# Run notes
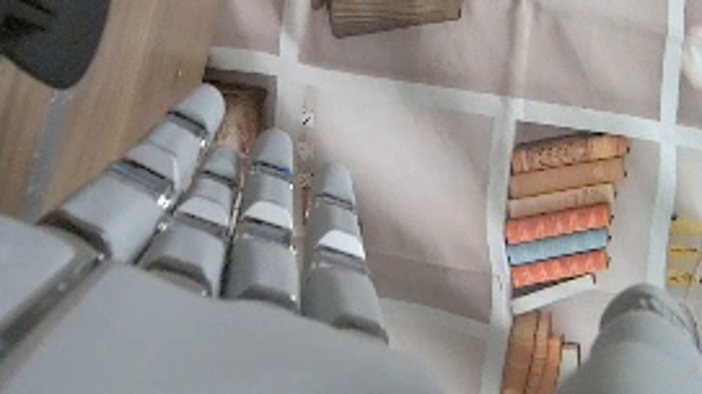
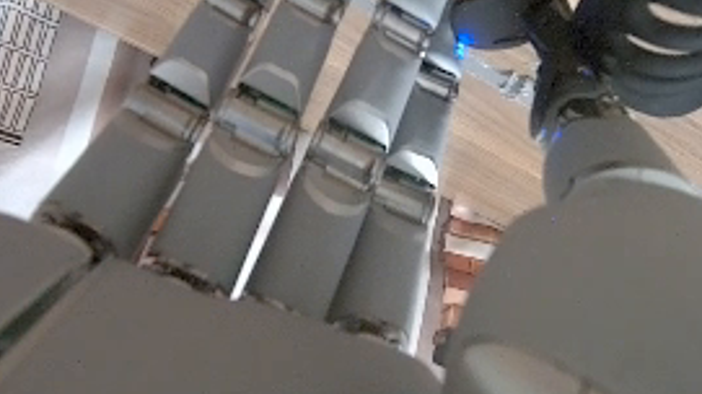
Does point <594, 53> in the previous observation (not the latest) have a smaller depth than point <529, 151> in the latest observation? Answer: No
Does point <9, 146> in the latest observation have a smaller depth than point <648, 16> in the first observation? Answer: Yes
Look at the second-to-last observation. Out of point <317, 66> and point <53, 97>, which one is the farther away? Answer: Point <317, 66>
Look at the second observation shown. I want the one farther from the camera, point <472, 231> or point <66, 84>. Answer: Point <472, 231>
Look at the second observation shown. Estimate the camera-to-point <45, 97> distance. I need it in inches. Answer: About 18 in
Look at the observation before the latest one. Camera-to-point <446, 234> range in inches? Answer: About 20 in
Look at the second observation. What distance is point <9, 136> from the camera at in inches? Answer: About 18 in
